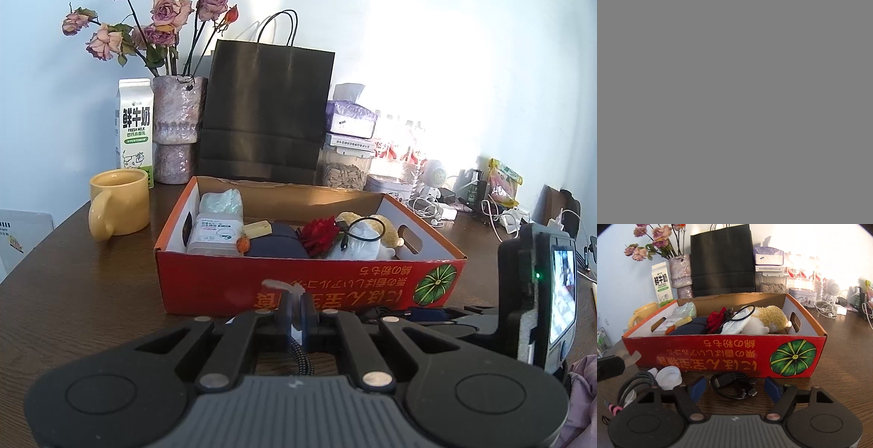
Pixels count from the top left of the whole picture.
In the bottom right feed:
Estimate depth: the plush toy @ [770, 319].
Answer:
~0.237 m
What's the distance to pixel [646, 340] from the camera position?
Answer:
~0.161 m
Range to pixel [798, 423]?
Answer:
~0.043 m
